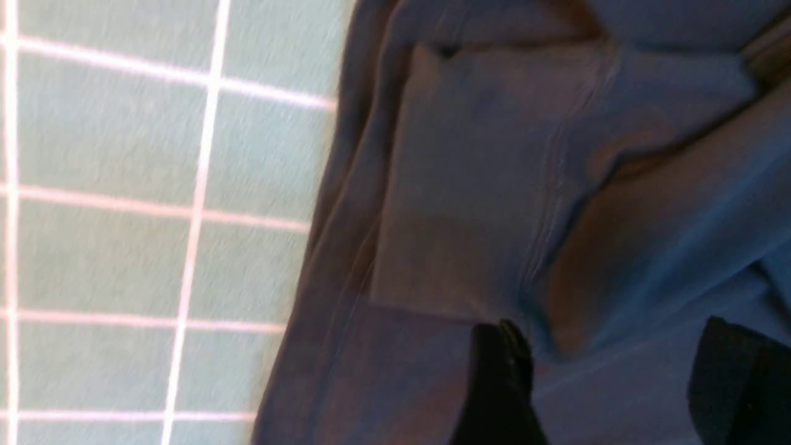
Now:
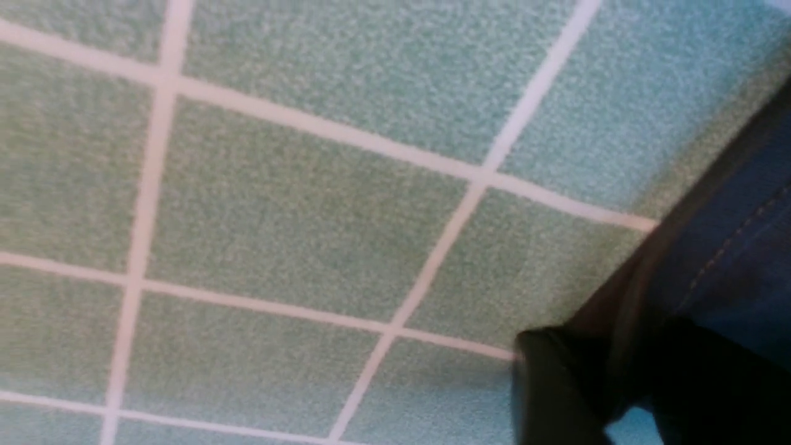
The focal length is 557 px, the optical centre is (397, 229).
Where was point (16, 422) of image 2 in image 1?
out of view
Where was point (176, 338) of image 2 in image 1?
out of view
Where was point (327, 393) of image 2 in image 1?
out of view
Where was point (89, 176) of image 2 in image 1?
out of view
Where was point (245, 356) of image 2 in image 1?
out of view
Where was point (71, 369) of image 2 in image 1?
out of view
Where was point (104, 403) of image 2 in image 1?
out of view
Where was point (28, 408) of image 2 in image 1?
out of view
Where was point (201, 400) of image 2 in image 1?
out of view
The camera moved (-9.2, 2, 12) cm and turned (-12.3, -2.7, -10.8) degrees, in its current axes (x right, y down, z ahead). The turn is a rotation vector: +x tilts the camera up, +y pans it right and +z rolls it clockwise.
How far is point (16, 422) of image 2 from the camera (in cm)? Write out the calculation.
Match in image 1: out of view, so can't triangulate
Estimated depth: about 11.9 cm
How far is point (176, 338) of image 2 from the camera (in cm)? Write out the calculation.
Match in image 1: out of view, so can't triangulate
Estimated depth: about 10.7 cm
